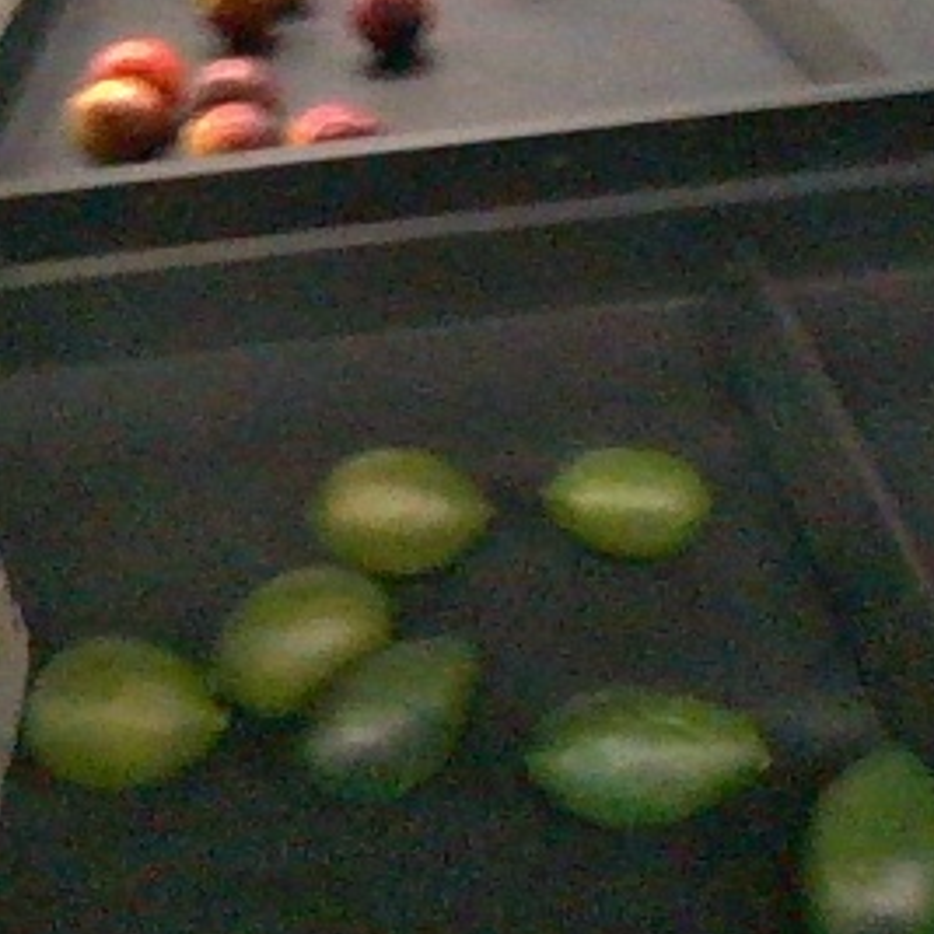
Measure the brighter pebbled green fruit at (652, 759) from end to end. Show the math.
True size: about 10.0 cm
Endpoints: (526, 759), (771, 759)
Size in the image = 771 - 526 = 245 px
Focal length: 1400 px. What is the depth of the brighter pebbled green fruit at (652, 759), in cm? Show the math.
Distance from the camera = focal length * true size / size in the image = 1400 * 10.0 / 245 = 57.1 cm
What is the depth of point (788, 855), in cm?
54.6
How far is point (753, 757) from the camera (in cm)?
56.9
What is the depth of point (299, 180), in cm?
92.9
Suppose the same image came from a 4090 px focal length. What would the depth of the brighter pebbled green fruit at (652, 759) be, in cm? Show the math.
Distance from the camera = focal length * true size / size in the image = 4090 * 10.0 / 245 = 166.9 cm
